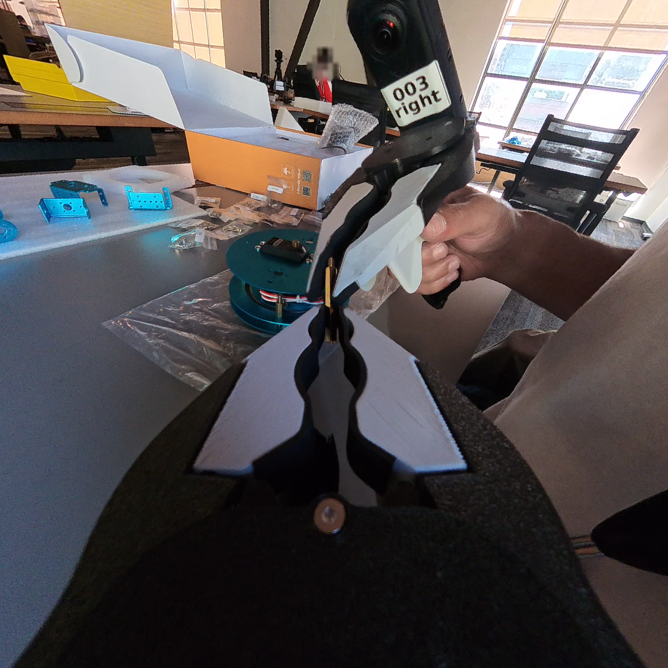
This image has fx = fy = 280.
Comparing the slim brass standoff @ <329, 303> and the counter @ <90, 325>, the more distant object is the counter.
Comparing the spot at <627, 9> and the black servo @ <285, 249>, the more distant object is the spot at <627, 9>.
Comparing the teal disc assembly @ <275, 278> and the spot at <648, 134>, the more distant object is the spot at <648, 134>.
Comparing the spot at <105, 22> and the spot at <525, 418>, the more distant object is the spot at <105, 22>.
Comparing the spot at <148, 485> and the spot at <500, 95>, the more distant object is the spot at <500, 95>.
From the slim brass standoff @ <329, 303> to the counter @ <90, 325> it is 9.1 inches.
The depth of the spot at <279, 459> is 2.6 inches.
